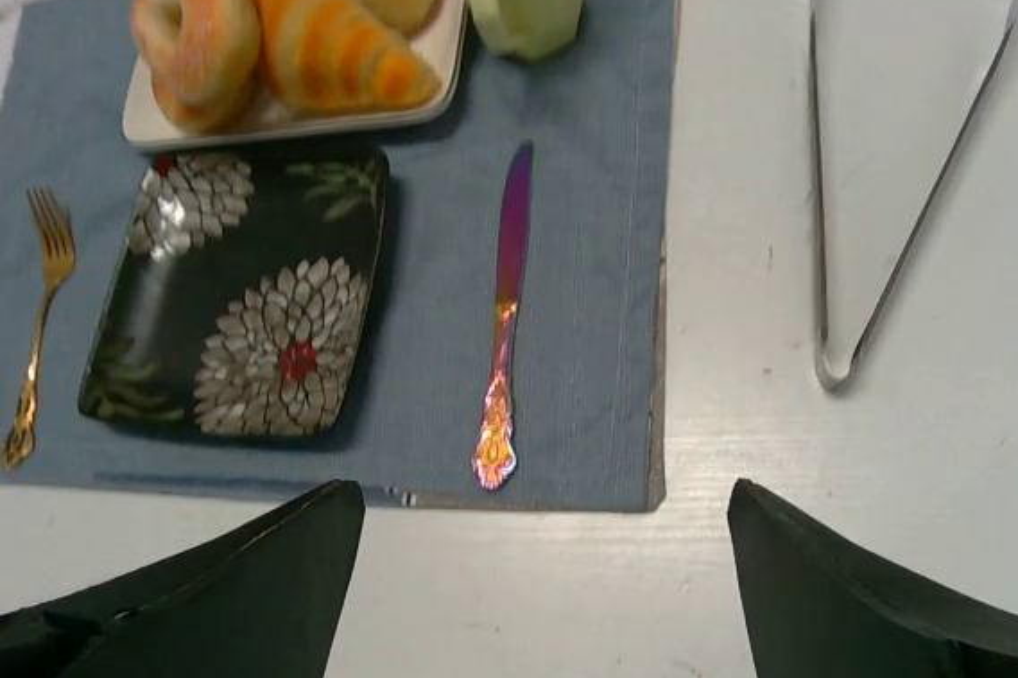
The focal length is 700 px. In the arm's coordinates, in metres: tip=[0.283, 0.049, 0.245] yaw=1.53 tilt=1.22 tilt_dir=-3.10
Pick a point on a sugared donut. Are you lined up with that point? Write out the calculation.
Sugared donut: pixel (198, 33)
Where the gripper would land if lowered vertically: (658, 590)
Gap right in the picture ≈ -0.251 m
Gap up in the picture ≈ 0.312 m
Picture right, in the arm's axes = (cos(yaw), sin(yaw)) = (cos(1.53), sin(1.53)) = (0.041, 0.999)
Picture up, in the arm's axes = (-sin(yaw), cos(yaw)) = (-0.999, 0.041)
Move = gap right × picture right + gap up × picture up = -0.251 × (0.041, 0.999) + 0.312 × (-0.999, 0.041) = (-0.322, -0.238) m
Goal = tip + move = (0.283, 0.049) + (-0.322, -0.238) = (-0.039, -0.189) m
Distance to move = √((-0.322)² + (-0.238)²) = 0.400 m
Lined up (within 0.02 m)? 0.400 ≥ 0.02, so no
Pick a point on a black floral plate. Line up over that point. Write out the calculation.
Black floral plate: pixel (233, 318)
Where the gripper would land if lowered vertically: (658, 590)
Gap right in the picture ≈ -0.270 m
Gap up in the picture ≈ 0.173 m
Picture right, in the arm's axes = (cos(yaw), sin(yaw)) = (cos(1.53), sin(1.53)) = (0.041, 0.999)
Picture up, in the arm's axes = (-sin(yaw), cos(yaw)) = (-0.999, 0.041)
Move = gap right × picture right + gap up × picture up = -0.270 × (0.041, 0.999) + 0.173 × (-0.999, 0.041) = (-0.184, -0.263) m
Goal = tip + move = (0.283, 0.049) + (-0.184, -0.263) = (0.099, -0.214) m
Distance to move = √((-0.184)² + (-0.263)²) = 0.321 m
Lined up to begin with (within 0.02 m)? 0.321 ≥ 0.02, so no
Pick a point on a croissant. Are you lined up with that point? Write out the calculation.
Croissant: pixel (332, 60)
Where the gripper would land if lowered vertically: (658, 590)
Gap right in the picture ≈ -0.186 m
Gap up in the picture ≈ 0.316 m
Picture right, in the arm's axes = (cos(yaw), sin(yaw)) = (cos(1.53), sin(1.53)) = (0.041, 0.999)
Picture up, in the arm's axes = (-sin(yaw), cos(yaw)) = (-0.999, 0.041)
Move = gap right × picture right + gap up × picture up = -0.186 × (0.041, 0.999) + 0.316 × (-0.999, 0.041) = (-0.323, -0.173) m
Goal = tip + move = (0.283, 0.049) + (-0.323, -0.173) = (-0.040, -0.124) m
Distance to move = √((-0.323)² + (-0.173)²) = 0.366 m
Lined up (within 0.02 m)? 0.366 ≥ 0.02, so no
